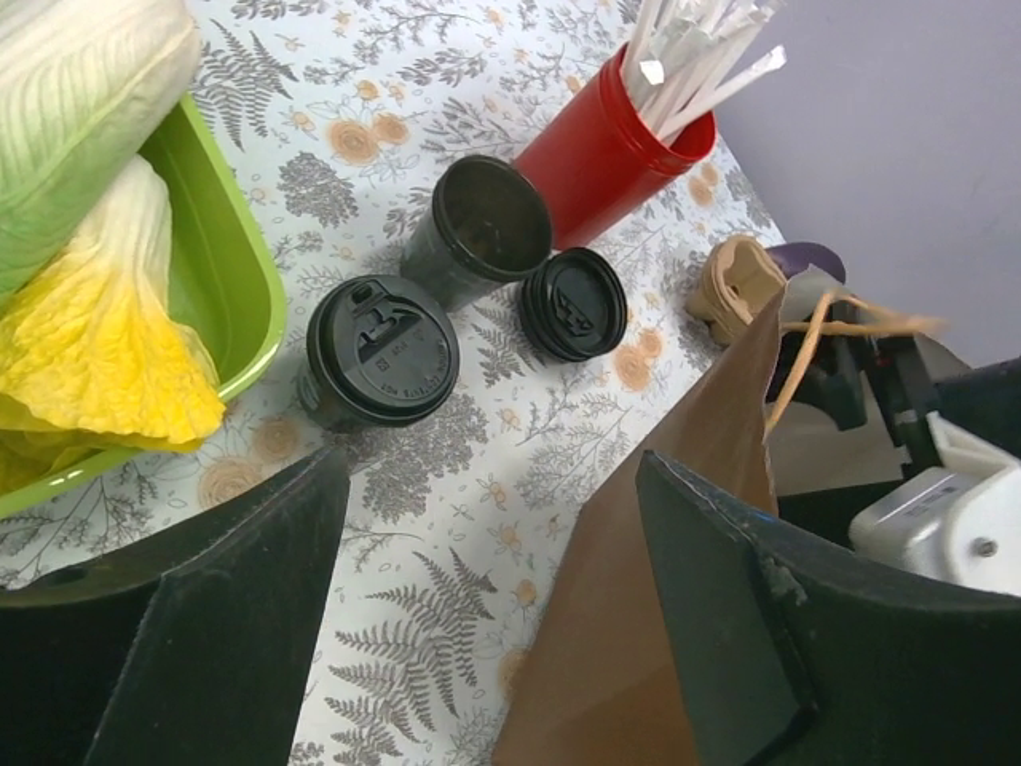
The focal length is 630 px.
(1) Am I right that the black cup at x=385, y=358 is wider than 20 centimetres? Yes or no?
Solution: no
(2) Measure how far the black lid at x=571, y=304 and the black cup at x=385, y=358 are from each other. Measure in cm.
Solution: about 22.5 centimetres
